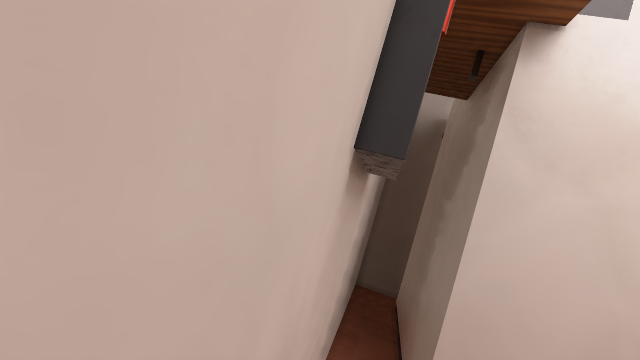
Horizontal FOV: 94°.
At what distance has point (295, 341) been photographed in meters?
0.50

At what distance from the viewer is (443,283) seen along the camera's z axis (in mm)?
1282

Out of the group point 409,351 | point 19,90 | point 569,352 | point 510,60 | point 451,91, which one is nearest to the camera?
point 19,90

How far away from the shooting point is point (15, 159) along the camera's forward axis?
0.07m

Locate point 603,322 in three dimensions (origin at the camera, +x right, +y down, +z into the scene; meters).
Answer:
(0.970, 0.487, 1.021)

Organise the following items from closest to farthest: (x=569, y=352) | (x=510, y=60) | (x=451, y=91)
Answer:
1. (x=569, y=352)
2. (x=510, y=60)
3. (x=451, y=91)

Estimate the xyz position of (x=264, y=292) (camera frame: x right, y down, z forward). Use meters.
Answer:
(-0.049, 0.100, 0.266)

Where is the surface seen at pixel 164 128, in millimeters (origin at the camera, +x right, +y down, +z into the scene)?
(-55, -18, 106)

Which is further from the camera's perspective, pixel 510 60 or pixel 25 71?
pixel 510 60

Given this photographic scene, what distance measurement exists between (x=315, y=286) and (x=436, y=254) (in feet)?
4.06

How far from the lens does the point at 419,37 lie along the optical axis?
0.51 metres

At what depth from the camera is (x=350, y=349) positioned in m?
1.74

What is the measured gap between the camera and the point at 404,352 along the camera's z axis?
66.58 inches

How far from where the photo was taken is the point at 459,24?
4.203 feet

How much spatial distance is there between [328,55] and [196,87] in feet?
0.55

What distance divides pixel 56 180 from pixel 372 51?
0.44 meters

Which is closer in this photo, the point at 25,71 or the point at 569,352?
the point at 25,71

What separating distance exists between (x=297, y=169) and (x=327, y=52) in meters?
0.10

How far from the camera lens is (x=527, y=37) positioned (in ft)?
3.76

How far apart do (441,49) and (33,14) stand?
5.615 ft

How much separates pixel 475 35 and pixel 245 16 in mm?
1504

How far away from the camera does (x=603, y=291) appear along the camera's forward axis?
1.03m

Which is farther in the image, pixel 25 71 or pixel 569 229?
pixel 569 229
